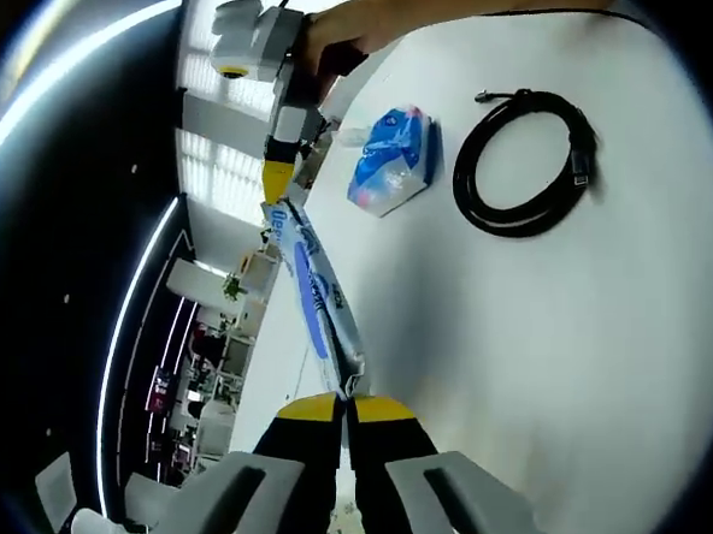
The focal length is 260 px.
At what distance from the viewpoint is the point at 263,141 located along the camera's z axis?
2.51 meters

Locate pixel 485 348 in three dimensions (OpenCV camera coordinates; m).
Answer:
(0.078, 0.048, 0.134)

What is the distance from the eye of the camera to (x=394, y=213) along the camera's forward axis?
0.31m

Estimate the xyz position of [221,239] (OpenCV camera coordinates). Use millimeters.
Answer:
(-2839, -589, 4814)

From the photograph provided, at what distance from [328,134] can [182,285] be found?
4.27m

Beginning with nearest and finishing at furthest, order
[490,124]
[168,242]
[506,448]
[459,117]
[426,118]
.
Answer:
[506,448]
[490,124]
[459,117]
[426,118]
[168,242]

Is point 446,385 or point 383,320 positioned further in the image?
point 383,320

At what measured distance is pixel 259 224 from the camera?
408.5 centimetres

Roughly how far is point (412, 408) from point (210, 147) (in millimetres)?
3539

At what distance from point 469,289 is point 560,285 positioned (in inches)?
2.71

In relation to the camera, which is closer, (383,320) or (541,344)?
(541,344)

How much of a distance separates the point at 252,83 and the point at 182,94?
0.97m

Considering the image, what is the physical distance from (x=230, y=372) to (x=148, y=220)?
107.02 inches

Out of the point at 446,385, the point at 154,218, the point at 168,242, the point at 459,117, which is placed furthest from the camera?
the point at 168,242

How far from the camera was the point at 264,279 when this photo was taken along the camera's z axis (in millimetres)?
2796

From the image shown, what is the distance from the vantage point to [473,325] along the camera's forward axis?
150 millimetres

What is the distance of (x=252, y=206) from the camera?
3.66m

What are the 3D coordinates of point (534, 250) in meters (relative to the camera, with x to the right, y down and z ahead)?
(0.108, -0.011, 0.127)

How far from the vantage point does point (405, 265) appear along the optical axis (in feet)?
0.82

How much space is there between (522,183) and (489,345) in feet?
0.38

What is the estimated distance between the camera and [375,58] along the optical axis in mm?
1542

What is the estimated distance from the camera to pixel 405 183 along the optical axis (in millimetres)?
276

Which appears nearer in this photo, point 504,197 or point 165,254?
point 504,197
